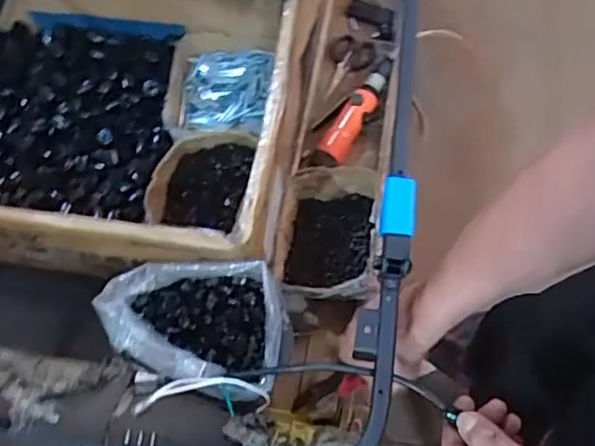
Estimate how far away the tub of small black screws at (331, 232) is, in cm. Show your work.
Opposite edges: (337, 166), (325, 298)
Actual span across the line of sight ≈ 16.8 cm
Span in the image = sqrt((337 - 325)^2 + (298 - 166)^2) = 133 px
Focal length ≈ 620 px
Depth = focal length * actual span / span in the image = 620 * 16.8 / 133 = 78.3 cm
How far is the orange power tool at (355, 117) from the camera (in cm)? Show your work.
Opposite edges: (380, 73), (329, 155)
Actual span across the line of sight ≈ 14.0 cm
Span in the image = sqrt((380 - 329)^2 + (155 - 73)^2) = 97 px
Depth = focal length * actual span / span in the image = 620 * 14.0 / 97 = 89.5 cm
